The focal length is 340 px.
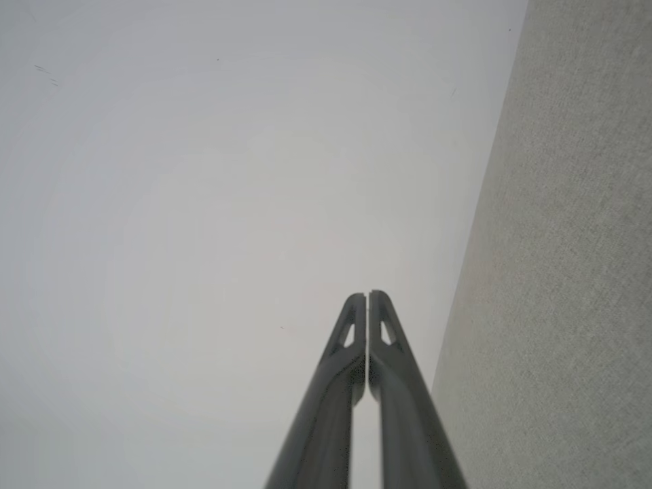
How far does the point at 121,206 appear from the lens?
61.2cm

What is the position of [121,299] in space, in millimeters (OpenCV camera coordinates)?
(-403, 110, 703)

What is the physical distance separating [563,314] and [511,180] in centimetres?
13.9

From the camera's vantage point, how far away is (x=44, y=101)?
0.528 meters

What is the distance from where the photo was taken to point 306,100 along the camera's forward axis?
533 millimetres

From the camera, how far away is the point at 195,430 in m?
0.852

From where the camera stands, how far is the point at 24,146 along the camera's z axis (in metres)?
0.561

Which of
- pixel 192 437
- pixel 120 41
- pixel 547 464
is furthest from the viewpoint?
pixel 192 437

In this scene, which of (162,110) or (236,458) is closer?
(162,110)

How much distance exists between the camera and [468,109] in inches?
20.45

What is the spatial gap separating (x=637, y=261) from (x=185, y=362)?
2.626 ft

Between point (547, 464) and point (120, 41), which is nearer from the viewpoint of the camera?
point (547, 464)

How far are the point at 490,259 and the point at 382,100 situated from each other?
32.6 cm

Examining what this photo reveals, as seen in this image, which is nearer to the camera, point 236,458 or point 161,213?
point 161,213

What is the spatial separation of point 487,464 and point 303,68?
558mm

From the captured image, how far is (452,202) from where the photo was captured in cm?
60.4

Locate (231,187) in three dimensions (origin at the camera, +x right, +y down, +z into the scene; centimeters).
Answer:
(-16.0, -9.8, 59.6)

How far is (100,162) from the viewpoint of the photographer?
1.889 ft

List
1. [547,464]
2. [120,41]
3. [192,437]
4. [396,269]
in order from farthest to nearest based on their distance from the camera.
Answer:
1. [192,437]
2. [396,269]
3. [120,41]
4. [547,464]

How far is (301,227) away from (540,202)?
0.447 m

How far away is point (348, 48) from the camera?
495 millimetres

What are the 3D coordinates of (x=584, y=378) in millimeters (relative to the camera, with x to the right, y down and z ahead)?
(153, 80, 182)

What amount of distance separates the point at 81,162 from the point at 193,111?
21.1 cm
